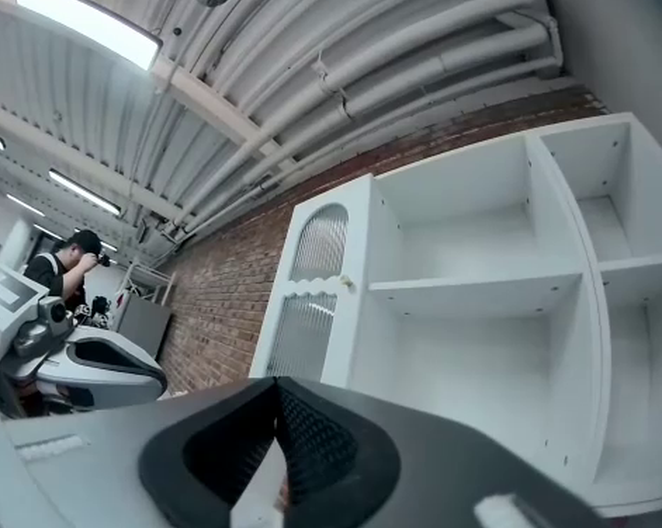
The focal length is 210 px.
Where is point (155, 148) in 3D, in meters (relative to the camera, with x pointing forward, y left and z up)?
(1.615, 1.771, 1.286)

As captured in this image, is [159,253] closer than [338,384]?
No

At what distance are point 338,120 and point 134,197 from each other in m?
3.005

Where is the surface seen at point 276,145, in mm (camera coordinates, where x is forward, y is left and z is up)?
(1434, 371, 886)

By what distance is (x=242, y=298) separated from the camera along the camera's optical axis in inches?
51.90

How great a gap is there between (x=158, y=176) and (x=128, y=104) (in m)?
1.075

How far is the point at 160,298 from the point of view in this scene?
2727 mm

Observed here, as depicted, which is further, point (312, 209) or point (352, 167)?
point (352, 167)

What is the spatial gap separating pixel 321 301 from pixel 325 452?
17.85 inches

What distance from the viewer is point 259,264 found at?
1.367 m

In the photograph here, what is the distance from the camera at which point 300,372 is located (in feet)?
1.511

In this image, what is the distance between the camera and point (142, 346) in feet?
5.415

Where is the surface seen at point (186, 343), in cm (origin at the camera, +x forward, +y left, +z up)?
(157.9, 130.4, -73.8)

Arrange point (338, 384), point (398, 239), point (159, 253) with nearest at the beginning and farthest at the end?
point (338, 384) < point (398, 239) < point (159, 253)

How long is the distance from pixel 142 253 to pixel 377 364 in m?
5.508

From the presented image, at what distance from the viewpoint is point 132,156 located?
1689 millimetres

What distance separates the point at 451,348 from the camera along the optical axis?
51.2 cm

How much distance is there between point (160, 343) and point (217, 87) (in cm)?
277.8

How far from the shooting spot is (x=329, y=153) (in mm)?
1273

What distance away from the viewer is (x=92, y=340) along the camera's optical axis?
0.358ft

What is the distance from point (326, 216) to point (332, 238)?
91 millimetres

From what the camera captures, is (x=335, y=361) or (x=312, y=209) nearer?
(x=335, y=361)

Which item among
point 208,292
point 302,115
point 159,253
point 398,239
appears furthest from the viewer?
point 159,253
